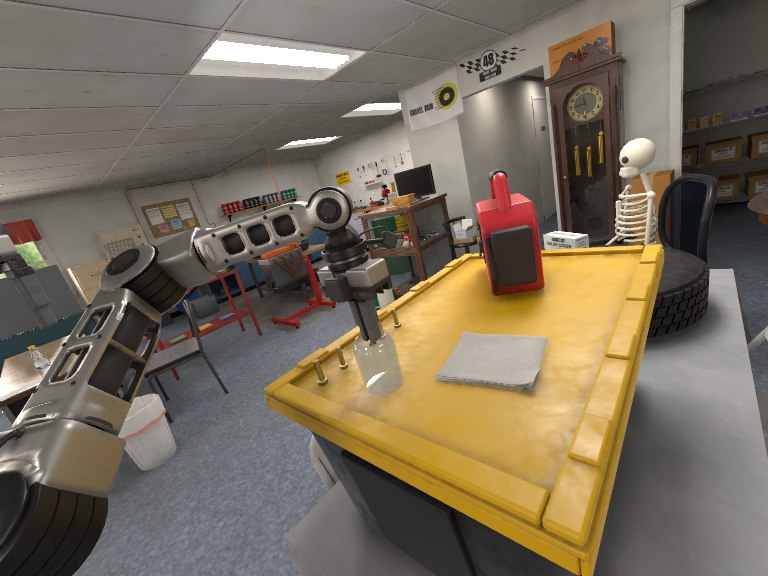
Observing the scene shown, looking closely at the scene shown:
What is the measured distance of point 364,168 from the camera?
721.1 cm

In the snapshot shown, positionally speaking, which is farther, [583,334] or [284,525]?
[284,525]

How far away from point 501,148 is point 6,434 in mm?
5153

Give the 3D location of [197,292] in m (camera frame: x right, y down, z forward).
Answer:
(-3.336, 0.080, 5.969)

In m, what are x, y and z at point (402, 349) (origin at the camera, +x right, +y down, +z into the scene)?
(0.037, 0.125, 0.676)

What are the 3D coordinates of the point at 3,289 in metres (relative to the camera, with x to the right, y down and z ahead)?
(-3.369, 0.013, 2.955)

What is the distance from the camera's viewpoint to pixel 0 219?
4550mm

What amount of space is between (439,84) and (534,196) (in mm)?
2756

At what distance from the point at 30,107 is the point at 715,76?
21.591 feet

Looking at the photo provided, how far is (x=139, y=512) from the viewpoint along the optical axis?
1.86 meters

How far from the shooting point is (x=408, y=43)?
2683 mm

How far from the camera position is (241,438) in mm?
2260

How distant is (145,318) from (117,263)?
3.38 inches

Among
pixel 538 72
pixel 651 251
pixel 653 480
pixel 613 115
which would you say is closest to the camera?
pixel 653 480

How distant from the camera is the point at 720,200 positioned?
407.2cm

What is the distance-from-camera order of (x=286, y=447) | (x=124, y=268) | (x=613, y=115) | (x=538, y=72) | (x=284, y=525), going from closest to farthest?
(x=124, y=268)
(x=284, y=525)
(x=286, y=447)
(x=613, y=115)
(x=538, y=72)

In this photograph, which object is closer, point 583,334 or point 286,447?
point 583,334

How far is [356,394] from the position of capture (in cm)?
56.9

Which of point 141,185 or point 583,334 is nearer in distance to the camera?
point 583,334

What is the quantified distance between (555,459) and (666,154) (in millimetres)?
3472

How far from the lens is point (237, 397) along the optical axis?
2794 mm

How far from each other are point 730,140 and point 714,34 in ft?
4.05

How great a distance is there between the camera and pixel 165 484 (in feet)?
6.63
